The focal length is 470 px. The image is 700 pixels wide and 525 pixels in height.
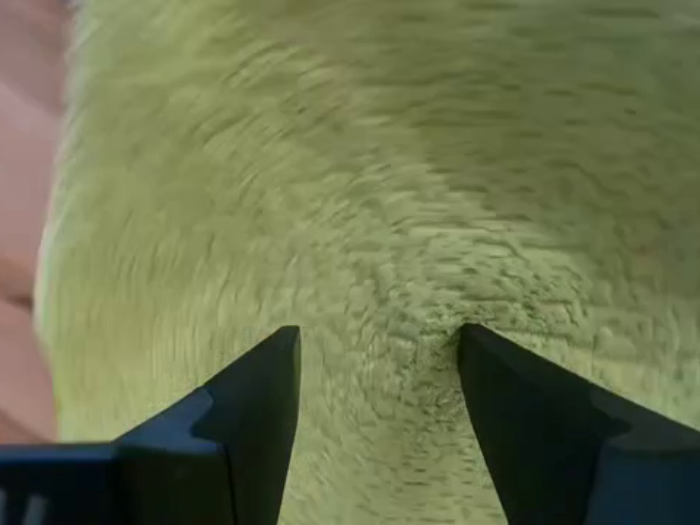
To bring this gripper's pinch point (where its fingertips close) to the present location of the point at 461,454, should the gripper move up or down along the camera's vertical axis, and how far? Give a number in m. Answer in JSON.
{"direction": "down", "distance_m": 0.028}

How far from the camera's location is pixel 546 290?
0.344ft

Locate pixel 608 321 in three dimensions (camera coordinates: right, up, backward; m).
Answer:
(0.057, -0.013, -0.105)

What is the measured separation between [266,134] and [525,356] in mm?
70

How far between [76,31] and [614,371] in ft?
0.47

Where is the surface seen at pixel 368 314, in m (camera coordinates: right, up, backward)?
(0.004, -0.012, -0.111)

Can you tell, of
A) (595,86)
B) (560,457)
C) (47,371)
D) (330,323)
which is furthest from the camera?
(47,371)

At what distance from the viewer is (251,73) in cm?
10.0

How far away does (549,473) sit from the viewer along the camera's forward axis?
0.07 metres

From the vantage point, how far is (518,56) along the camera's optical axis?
3.64 inches

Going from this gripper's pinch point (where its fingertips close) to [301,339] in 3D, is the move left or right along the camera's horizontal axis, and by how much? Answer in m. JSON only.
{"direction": "left", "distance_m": 0.020}

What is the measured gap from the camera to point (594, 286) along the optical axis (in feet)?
0.34

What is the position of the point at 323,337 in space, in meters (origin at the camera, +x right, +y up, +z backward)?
(-0.007, -0.018, -0.114)

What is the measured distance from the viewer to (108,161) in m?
0.11

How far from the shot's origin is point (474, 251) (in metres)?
0.10

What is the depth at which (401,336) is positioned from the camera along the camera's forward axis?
0.11m

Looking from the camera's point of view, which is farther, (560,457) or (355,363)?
(355,363)

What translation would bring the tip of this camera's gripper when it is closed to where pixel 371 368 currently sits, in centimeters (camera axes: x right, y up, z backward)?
(-0.3, -0.6, -0.4)

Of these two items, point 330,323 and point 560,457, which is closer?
point 560,457

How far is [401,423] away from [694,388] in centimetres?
6.5

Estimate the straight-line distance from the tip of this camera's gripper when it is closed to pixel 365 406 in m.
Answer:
0.02

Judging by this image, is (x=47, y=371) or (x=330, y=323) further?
(x=47, y=371)

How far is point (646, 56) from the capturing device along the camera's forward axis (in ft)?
0.29

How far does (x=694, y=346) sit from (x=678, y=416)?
0.02 meters

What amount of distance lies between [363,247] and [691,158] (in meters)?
0.07

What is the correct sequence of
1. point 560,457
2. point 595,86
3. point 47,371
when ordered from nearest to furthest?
point 560,457 → point 595,86 → point 47,371

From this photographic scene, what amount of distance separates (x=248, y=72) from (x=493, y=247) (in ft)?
0.21
